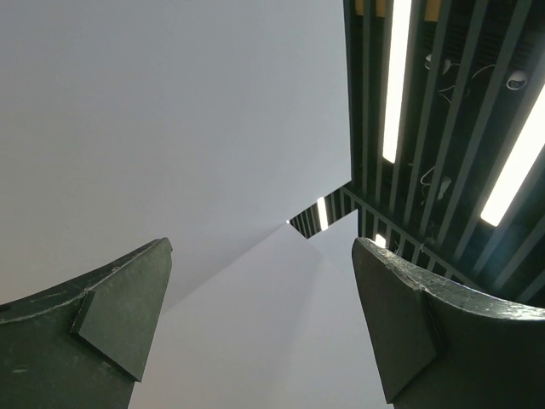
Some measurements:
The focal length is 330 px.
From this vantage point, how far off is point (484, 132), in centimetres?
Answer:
Looks like 171 cm.
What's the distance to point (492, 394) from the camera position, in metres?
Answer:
That's 0.06 m.
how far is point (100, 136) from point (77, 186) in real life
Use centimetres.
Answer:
It's about 11 cm.
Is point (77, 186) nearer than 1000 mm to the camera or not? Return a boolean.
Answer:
True
